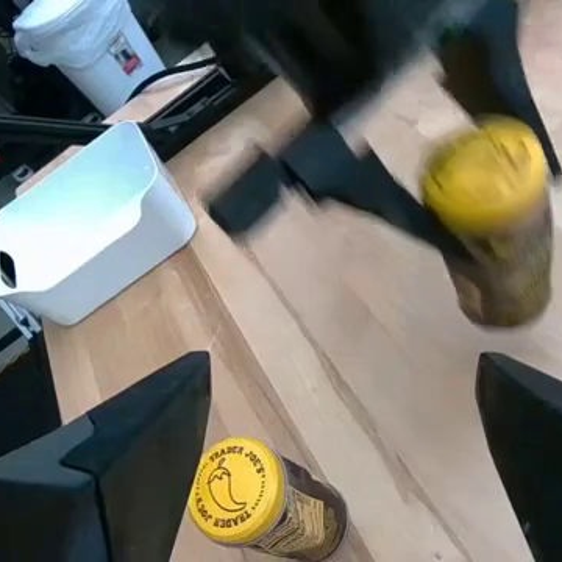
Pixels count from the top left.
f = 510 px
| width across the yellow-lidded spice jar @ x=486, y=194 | 0.040 m |
